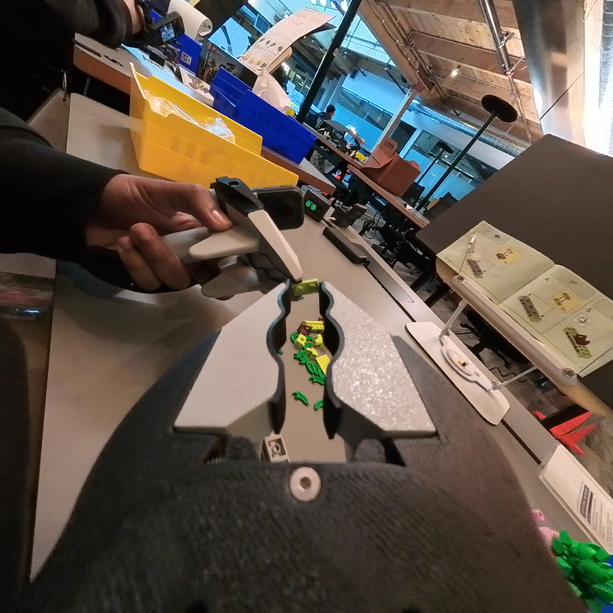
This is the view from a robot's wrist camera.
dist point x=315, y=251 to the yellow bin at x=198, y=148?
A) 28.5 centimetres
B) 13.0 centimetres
A) 28.5 centimetres
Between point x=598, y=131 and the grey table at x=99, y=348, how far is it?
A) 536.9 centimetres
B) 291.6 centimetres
A) 536.9 centimetres
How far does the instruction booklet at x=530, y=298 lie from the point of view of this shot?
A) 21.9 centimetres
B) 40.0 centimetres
B) 40.0 centimetres
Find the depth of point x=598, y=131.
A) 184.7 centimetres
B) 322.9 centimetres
B) 322.9 centimetres
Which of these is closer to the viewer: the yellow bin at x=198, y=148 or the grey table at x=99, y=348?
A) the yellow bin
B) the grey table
B) the grey table
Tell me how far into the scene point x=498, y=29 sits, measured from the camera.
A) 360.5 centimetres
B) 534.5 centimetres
A) 360.5 centimetres
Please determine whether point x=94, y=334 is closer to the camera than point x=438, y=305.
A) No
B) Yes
B) Yes
